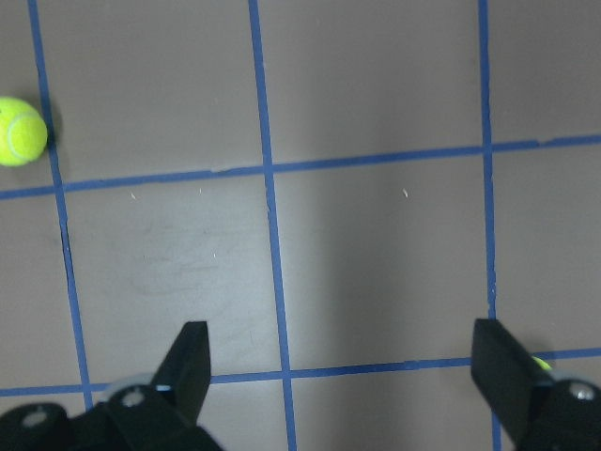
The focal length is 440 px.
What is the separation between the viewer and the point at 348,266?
0.495 metres

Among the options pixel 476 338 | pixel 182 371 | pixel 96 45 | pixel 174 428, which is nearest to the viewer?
pixel 174 428

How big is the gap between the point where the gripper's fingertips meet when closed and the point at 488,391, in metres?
0.052

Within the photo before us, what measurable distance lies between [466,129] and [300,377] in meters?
0.336

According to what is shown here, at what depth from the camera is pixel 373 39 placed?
476 mm

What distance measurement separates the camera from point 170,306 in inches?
19.73

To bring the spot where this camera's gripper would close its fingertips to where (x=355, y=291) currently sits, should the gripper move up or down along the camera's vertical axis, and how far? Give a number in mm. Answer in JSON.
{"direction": "down", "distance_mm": 38}

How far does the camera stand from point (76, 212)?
0.494 meters

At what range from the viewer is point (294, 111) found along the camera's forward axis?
483 mm

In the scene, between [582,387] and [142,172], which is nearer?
[582,387]

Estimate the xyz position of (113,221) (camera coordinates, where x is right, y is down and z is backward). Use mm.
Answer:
(-220, -3, -494)

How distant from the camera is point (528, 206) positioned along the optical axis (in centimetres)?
48.7

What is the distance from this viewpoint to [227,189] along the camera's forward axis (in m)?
0.490

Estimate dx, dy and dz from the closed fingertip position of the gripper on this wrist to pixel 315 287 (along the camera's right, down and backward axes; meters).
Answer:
(-0.004, 0.033, -0.338)

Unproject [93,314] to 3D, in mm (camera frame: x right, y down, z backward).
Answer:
(-246, 104, -503)

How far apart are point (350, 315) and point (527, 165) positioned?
25.7cm

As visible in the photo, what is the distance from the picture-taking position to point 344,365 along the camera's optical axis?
0.504 meters

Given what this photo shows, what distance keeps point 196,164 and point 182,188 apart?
3.1cm

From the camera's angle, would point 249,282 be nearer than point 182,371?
No

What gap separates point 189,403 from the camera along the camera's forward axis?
12.0 cm

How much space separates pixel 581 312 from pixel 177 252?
0.463 m

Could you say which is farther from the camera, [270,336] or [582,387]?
[270,336]

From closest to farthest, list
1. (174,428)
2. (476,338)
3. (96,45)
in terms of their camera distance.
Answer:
(174,428), (476,338), (96,45)

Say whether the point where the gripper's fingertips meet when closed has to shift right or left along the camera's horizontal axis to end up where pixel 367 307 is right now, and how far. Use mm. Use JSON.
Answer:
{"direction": "right", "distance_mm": 56}

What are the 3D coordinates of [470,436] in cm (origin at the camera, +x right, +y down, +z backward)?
(18.8, 24.6, -50.7)

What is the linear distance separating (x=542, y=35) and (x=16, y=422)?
21.78 inches
